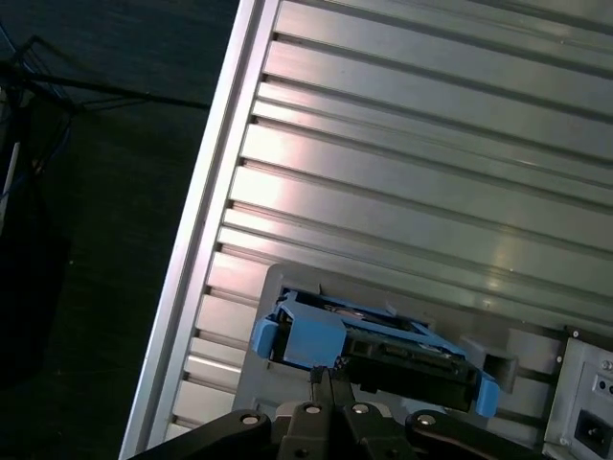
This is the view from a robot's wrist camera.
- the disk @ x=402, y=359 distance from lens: 183 mm
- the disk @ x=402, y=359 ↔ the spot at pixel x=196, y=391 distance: 225 mm
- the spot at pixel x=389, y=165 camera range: 340 mm
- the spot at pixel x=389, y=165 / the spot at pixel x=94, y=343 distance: 1168 mm
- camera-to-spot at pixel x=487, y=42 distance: 340 mm
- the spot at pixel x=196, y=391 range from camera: 336 mm
